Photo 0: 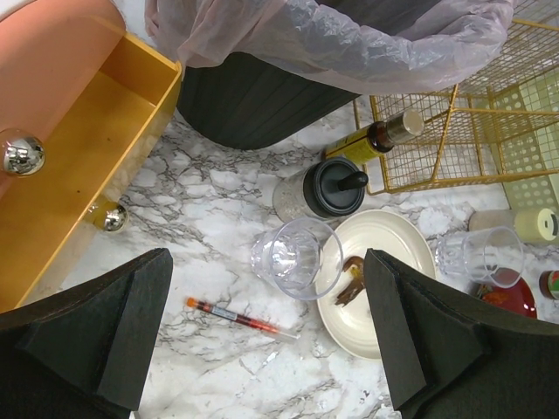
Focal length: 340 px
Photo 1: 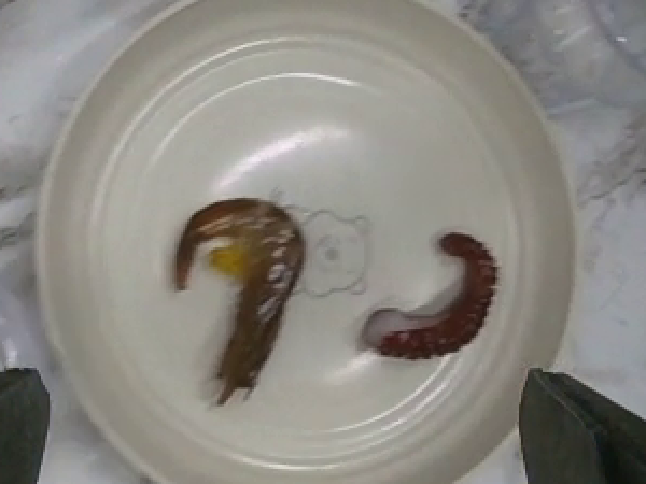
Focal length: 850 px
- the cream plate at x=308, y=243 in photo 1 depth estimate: 32.0 centimeters
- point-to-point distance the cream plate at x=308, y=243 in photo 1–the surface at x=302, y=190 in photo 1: 2.0 centimeters
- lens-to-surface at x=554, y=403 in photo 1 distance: 12.9 centimeters
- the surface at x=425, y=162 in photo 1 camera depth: 33.3 centimeters
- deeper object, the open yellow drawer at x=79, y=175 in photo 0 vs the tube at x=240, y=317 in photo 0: the tube
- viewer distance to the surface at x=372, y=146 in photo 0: 38.1 centimeters
